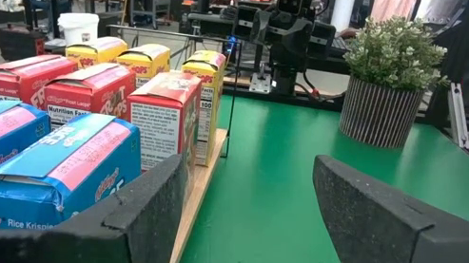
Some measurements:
What's the approach distance from the fingertips to the blue cereal carton near (81, 162)? Measure in inches. Tell me briefly.
0.7 inches or so.
In which direction and by how much should the end effector translate sideways to align with the blue cereal carton near (81, 162)? Measure in inches. Tell me briefly.
Best guess: 2.7 inches left.
What's the spacing between the jaw tips and the yellow carton near (204, 65)? Measure in inches. Tell me briefly.
9.2 inches.
